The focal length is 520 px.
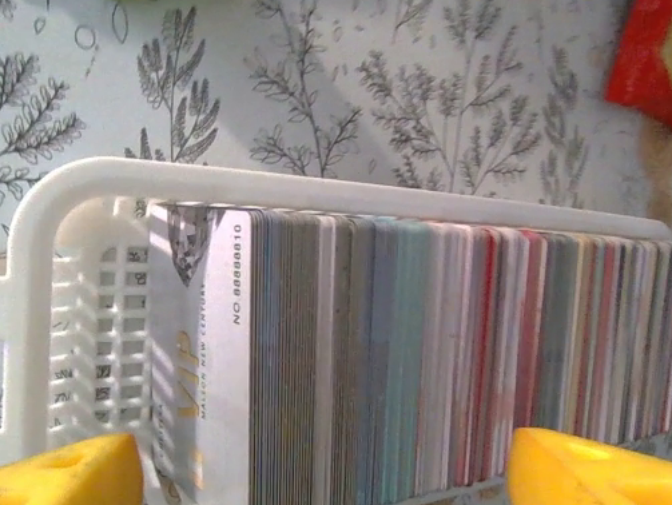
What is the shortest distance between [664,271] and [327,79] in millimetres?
158

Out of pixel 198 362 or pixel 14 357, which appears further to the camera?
pixel 198 362

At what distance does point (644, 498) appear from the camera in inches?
2.85

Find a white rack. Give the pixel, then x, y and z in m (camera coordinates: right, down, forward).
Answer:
(63, 205), at (-0.062, -0.011, 0.116)

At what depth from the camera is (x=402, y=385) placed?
0.493ft

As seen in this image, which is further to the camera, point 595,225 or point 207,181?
point 595,225

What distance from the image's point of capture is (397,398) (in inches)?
5.90

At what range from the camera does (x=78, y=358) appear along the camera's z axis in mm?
157

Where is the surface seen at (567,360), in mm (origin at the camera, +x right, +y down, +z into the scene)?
(83, 39, 190)

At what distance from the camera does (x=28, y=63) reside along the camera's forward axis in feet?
0.47

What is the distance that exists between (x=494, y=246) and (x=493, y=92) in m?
0.10

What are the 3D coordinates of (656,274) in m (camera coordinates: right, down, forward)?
(0.130, 0.009, 0.214)

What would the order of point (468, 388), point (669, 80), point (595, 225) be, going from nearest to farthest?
point (468, 388)
point (595, 225)
point (669, 80)

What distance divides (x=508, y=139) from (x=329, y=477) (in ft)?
0.56

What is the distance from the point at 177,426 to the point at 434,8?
0.18 m

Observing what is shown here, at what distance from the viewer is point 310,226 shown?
5.12 inches

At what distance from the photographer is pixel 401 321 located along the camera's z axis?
14.8 cm

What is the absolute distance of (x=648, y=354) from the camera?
218 mm
